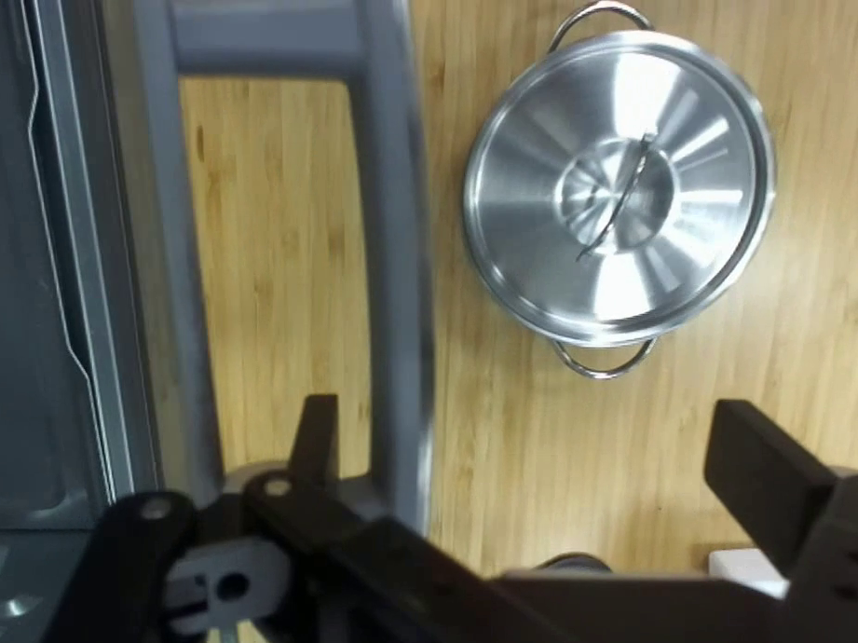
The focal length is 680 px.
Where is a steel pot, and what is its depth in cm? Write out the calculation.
Pixel: (619, 184)
Edge pixels: (503, 97), (731, 284)
Span in pixels = √((731 - 503)² + (284 - 97)²) = 295 px
Actual span ≈ 11.9 cm
Depth = focal length · actual span / span in pixels = 680 · 11.9 / 295 = 27.4 cm
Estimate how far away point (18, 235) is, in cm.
29.2
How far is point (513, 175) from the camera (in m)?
0.274
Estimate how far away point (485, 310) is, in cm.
34.6
